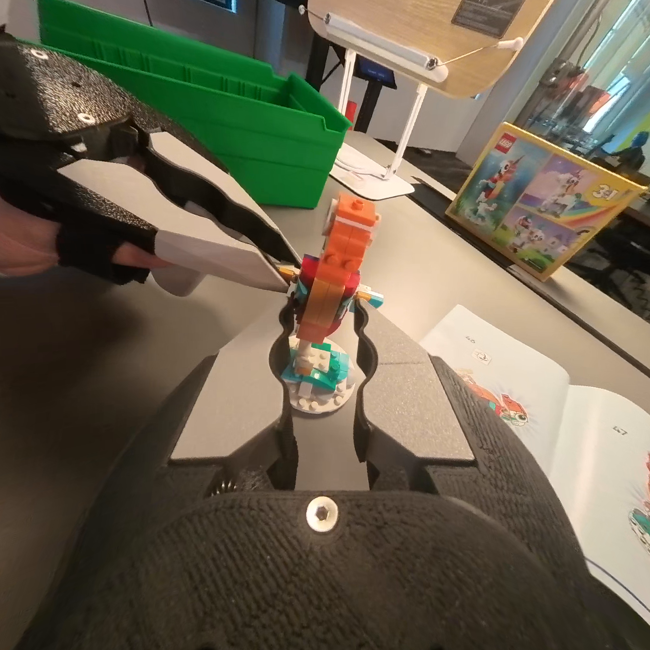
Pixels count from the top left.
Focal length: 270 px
<question>Of the white stand at <369, 176> and pixel <533, 396>, which sits deeper in the scene?</question>
<answer>The white stand at <369, 176></answer>
<question>Find the distance between the open instruction booklet at <510, 404> and the camera.</question>
<answer>About 222 mm</answer>
<question>Is pixel <193, 417> less than 100 mm out from the lens?</question>
<answer>Yes</answer>
<question>Would you say pixel <504, 1> is behind pixel <349, 263>, depth-wise, from the camera's view?</question>
<answer>Yes</answer>
<question>dist pixel <193, 417> to the open instruction booklet at <510, 404>?</question>
<answer>About 242 mm</answer>
<question>what is the distance from camera to pixel <575, 368> minus the distance to pixel <643, 592></question>
<answer>About 147 mm</answer>
